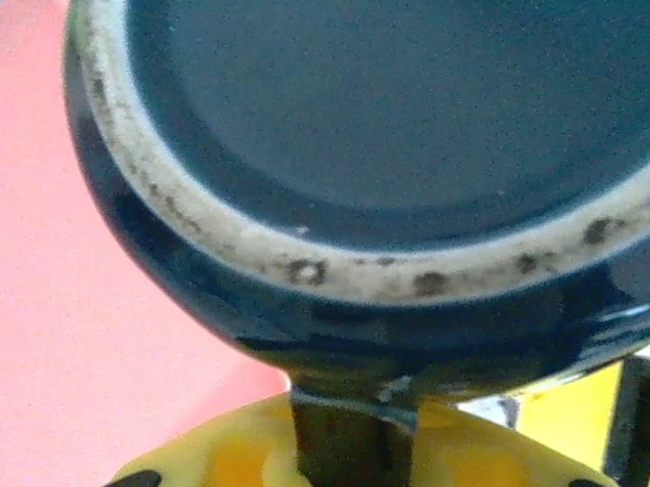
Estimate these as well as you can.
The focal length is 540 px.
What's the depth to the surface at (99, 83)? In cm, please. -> 6 centimetres
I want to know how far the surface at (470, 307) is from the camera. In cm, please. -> 5 centimetres
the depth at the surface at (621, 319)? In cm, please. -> 5 centimetres
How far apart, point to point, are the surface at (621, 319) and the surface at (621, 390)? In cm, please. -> 21 centimetres
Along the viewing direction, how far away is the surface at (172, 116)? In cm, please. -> 6 centimetres
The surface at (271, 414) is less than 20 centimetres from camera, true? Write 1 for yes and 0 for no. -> 1
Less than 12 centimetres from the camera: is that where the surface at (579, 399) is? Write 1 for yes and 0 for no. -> 0
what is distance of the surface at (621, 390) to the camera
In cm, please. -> 23 centimetres
